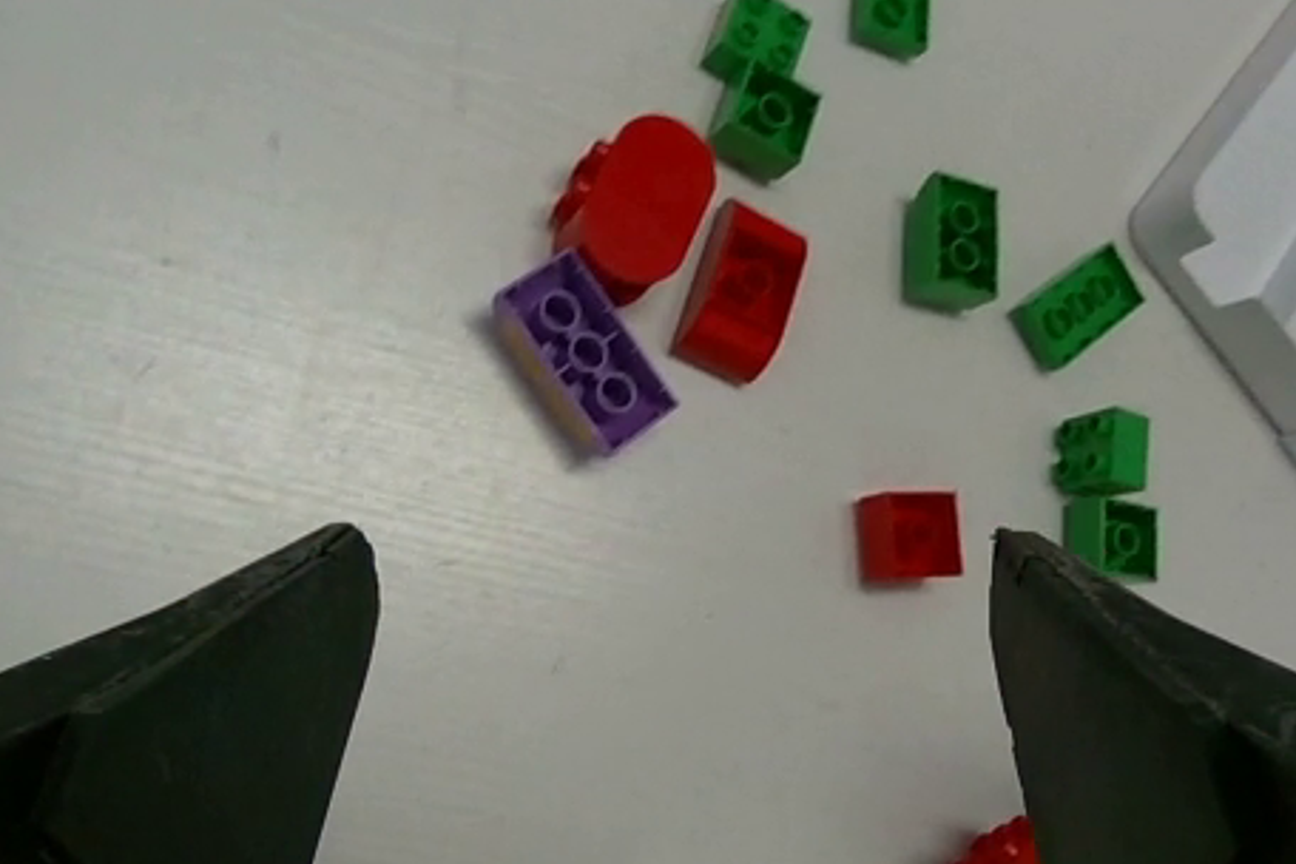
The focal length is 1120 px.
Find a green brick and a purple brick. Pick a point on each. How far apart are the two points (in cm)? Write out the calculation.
Green brick: at (950, 220), depth ≈ 44.0 cm
Purple brick: at (564, 333), depth ≈ 36.2 cm
Gap in the image plane ≈ 15.1 cm
Depth gap = 44.0 - 36.2 = 7.8 cm
Straight-line distance = √(gap in the image plane² + depth gap²) = √(15.1² + 7.8²) = 17.0 cm
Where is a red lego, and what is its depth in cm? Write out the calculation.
Position in the image: (734, 316)
Opposite edges: (716, 374), (767, 220)
Size in the image = √((767 - 716)² + (374 - 220)²) = 162 px
Physical size ≈ 5.8 cm
Depth = focal length · physical size / size in the image = 1120 · 5.8 / 162 = 40.1 cm
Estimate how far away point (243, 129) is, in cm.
34.8
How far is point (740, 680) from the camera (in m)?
0.391
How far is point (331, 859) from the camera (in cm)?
32.4
